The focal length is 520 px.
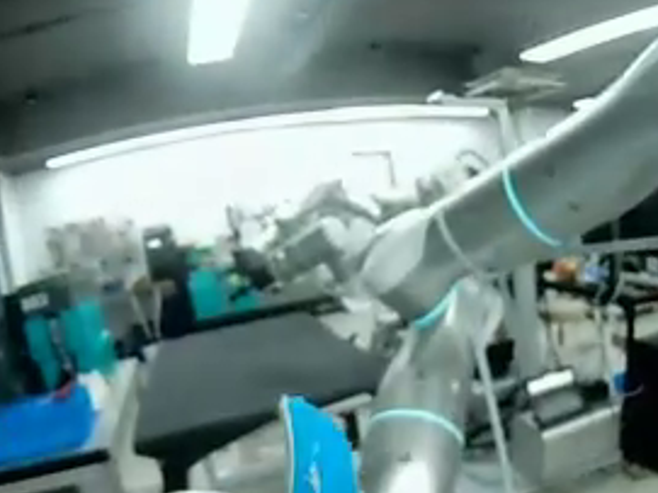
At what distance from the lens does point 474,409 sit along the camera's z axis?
2218mm

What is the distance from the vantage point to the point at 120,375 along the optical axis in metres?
1.760

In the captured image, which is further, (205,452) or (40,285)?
(40,285)

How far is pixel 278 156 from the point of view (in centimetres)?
490.3

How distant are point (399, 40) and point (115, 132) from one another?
2.750 metres

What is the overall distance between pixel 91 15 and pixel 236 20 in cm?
143.4

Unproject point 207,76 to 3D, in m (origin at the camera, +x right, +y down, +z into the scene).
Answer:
(-1.138, -1.685, 4.699)

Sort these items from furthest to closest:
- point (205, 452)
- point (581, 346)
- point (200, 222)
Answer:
1. point (200, 222)
2. point (581, 346)
3. point (205, 452)

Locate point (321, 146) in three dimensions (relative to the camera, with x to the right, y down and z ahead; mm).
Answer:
(-69, -983, 4984)

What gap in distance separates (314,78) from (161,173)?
1.681m

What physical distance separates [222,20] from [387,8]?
166.5 cm

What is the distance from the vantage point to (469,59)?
5.053m

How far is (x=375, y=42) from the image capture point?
456.0 cm

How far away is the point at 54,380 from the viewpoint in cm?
159.1

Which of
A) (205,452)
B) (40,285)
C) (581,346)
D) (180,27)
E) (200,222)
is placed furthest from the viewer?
(200,222)

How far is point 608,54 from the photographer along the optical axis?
4.382 m

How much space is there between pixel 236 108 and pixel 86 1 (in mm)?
1898

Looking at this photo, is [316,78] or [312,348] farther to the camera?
[316,78]

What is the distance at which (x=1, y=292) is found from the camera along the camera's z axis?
155.0cm

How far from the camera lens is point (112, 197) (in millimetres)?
4600

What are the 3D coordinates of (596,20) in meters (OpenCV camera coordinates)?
(2.042, -1.913, 3.407)

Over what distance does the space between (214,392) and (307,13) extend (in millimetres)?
3200

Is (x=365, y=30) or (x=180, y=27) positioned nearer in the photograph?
(x=180, y=27)
